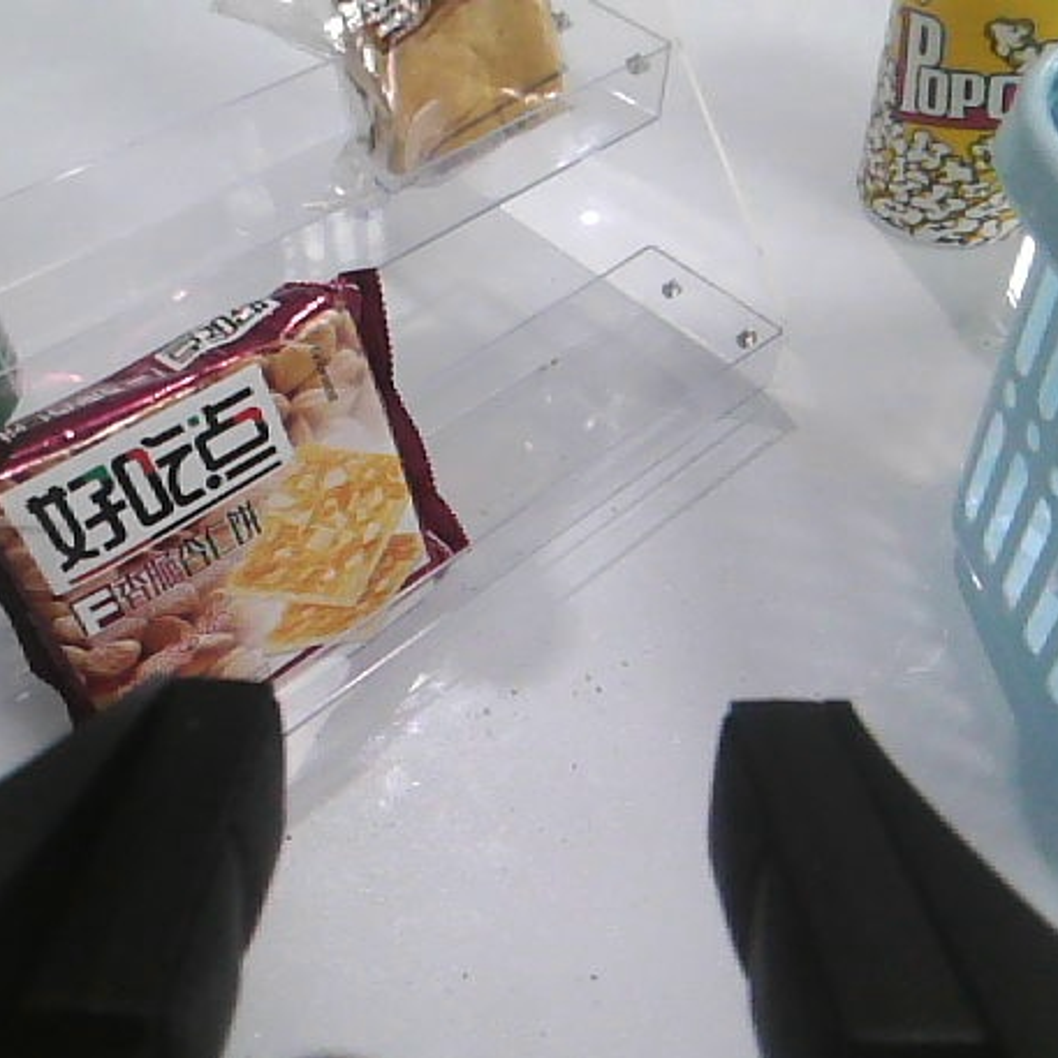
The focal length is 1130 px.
**Question:** Between the popcorn cup at (x=954, y=63) and the red peanut-cracker packet at (x=218, y=510), what's the distance? Use inches. Round it.
**Answer:** 15 inches.

**Question:** I'm about to grab the red peanut-cracker packet. How wide is it? Use inches. Round it.
**Answer:** 5 inches.

**Question:** the red peanut-cracker packet or the popcorn cup nearer to camera
**Answer:** The red peanut-cracker packet.

